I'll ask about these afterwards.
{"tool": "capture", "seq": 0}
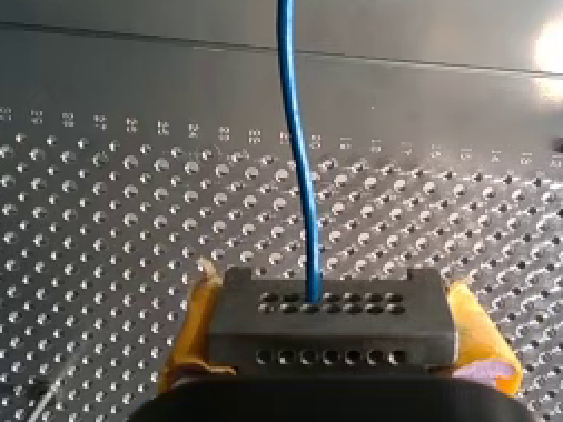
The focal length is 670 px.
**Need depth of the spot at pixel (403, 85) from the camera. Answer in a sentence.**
The spot at pixel (403, 85) has a depth from the camera of 42.4 centimeters.

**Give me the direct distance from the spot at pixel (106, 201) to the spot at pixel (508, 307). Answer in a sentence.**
The spot at pixel (106, 201) and the spot at pixel (508, 307) sit about 28.9 centimeters from each other.

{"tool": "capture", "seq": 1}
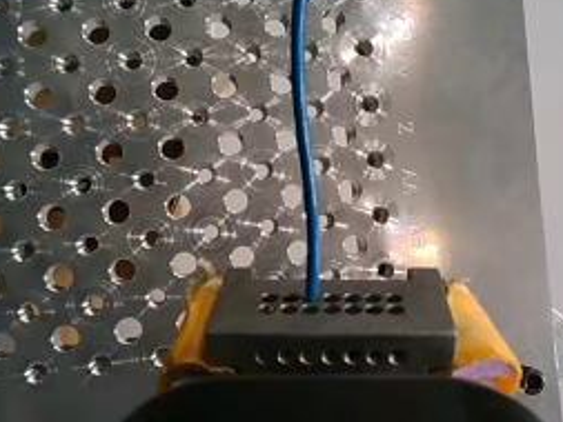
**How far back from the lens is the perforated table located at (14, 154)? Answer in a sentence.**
From the look of it, the perforated table located at (14, 154) is 22.4 centimeters from the camera.

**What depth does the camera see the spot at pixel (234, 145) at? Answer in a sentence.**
From the look of it, the spot at pixel (234, 145) is 23.2 centimeters from the camera.

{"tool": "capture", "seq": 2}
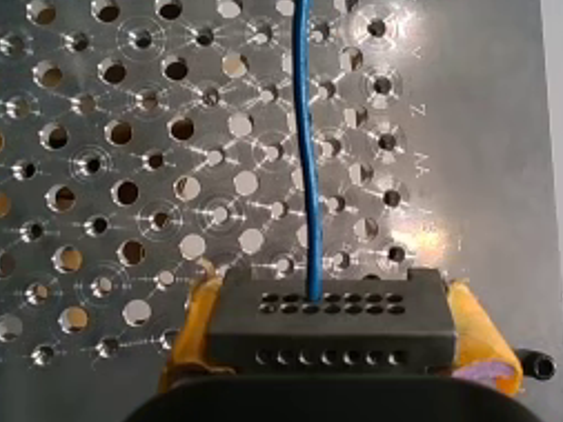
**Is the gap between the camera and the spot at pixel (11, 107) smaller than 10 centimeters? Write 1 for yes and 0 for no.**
0

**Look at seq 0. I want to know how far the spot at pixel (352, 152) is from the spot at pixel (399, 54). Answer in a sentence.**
The straight-line distance between the spot at pixel (352, 152) and the spot at pixel (399, 54) is 6.9 centimeters.

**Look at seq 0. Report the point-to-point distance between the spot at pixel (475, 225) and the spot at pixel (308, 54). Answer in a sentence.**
The spot at pixel (475, 225) and the spot at pixel (308, 54) sit about 16.1 centimeters from each other.

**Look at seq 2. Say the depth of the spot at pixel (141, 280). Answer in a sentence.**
The spot at pixel (141, 280) has a depth from the camera of 22.6 centimeters.

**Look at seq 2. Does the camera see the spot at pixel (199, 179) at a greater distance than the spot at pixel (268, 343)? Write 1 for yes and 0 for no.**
1

